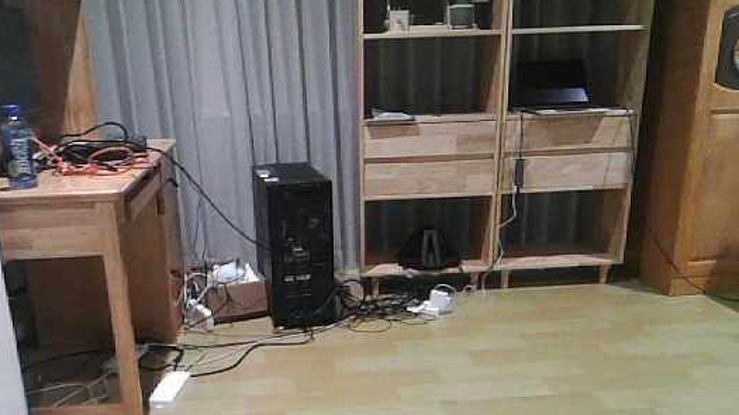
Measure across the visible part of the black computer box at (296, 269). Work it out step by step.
Physical span ≈ 67.4 cm
Opposite edges: (291, 164), (299, 327)
Span in the image = √((299 - 291)² + (327 - 164)²) = 163 px
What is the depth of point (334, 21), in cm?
314.4
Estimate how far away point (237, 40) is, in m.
3.119
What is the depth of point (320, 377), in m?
2.364
